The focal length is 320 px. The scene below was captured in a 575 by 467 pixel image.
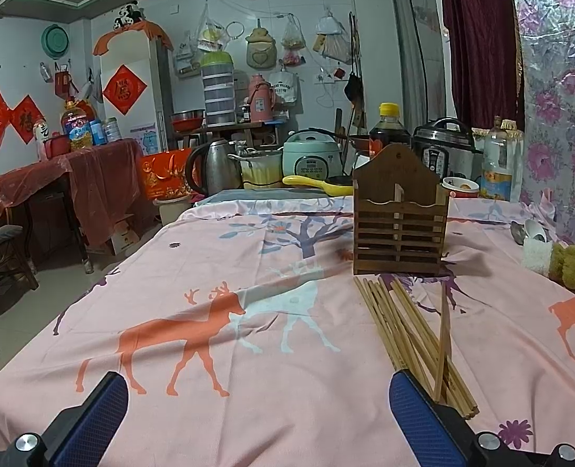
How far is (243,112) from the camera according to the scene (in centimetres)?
239.5

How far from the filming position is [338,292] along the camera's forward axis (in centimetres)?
44.1

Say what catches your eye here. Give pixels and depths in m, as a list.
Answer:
- chopsticks (411,341): 0.334 m

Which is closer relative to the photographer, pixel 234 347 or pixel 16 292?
pixel 234 347

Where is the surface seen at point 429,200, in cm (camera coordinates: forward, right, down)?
(49.6, 23.2, -5.9)

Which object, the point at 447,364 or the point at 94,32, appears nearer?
the point at 447,364

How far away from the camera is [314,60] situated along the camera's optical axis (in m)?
2.424

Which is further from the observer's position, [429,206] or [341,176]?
[341,176]

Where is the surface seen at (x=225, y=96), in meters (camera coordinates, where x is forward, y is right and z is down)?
(2.261, -0.439, -1.049)

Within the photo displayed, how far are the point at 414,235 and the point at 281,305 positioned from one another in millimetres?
230

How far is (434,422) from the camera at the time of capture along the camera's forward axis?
7.3 cm

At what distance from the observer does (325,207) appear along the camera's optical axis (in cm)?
80.5

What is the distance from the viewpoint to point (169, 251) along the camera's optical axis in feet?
2.013

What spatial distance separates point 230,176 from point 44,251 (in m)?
1.918

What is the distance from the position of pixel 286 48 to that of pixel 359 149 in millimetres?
1814

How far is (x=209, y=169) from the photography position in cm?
120.2

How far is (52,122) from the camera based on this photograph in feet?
7.471

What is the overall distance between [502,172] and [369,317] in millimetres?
821
